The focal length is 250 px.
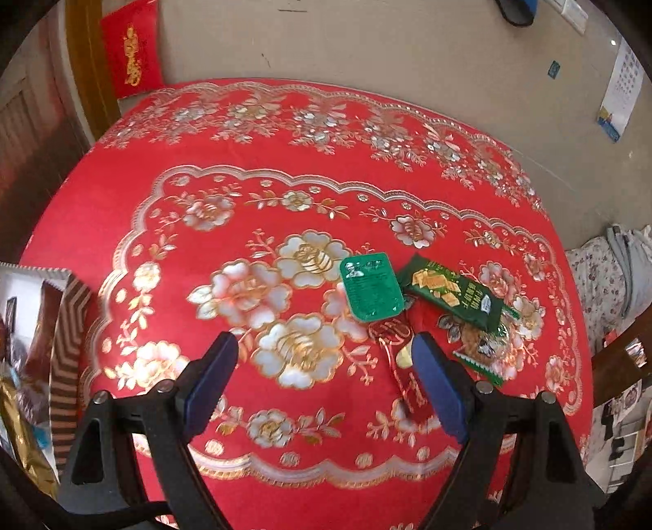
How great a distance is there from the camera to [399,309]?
179mm

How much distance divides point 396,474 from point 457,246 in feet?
0.741

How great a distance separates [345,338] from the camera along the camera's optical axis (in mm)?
181

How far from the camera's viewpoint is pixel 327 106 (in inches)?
13.93

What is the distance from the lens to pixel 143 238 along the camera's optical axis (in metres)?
0.190

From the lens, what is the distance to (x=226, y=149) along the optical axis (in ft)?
0.864

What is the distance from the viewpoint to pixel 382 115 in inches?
14.47

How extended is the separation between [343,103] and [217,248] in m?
0.334

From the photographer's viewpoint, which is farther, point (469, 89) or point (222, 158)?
point (469, 89)

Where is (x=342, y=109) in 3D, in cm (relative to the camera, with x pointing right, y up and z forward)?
(2.7, 25.2, 35.4)

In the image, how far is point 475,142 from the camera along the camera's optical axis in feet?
1.318

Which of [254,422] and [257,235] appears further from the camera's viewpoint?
[257,235]

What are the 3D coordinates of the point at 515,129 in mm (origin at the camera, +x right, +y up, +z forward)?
(466, 334, 418)

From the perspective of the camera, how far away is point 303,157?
273 mm

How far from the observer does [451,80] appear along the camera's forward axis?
14.47 inches

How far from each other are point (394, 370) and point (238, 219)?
0.182 metres

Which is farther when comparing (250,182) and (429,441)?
(250,182)

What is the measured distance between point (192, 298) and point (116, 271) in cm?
8.9

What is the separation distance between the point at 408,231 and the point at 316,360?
15.3 cm

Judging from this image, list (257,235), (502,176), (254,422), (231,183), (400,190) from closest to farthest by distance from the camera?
(254,422)
(257,235)
(231,183)
(400,190)
(502,176)

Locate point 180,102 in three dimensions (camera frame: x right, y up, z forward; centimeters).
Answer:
(-25.6, 28.9, 32.2)

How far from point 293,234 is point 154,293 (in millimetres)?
130

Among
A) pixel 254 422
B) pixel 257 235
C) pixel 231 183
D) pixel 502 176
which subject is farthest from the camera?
pixel 502 176
